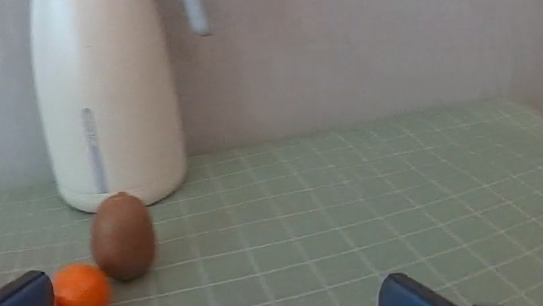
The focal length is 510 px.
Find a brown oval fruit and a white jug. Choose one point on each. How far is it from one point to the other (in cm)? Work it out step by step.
Brown oval fruit: at (122, 228), depth: about 33.0 cm
White jug: at (103, 77), depth: about 40.8 cm
Difference across the image: about 11.7 cm
Depth difference = 40.8 - 33.0 = 7.8 cm
Distance = sqrt(difference across the image^2 + depth difference^2) = sqrt(11.7^2 + 7.8^2) = 14.1 cm
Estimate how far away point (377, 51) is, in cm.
57.3
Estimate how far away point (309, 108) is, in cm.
57.9
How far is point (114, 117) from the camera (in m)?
0.417
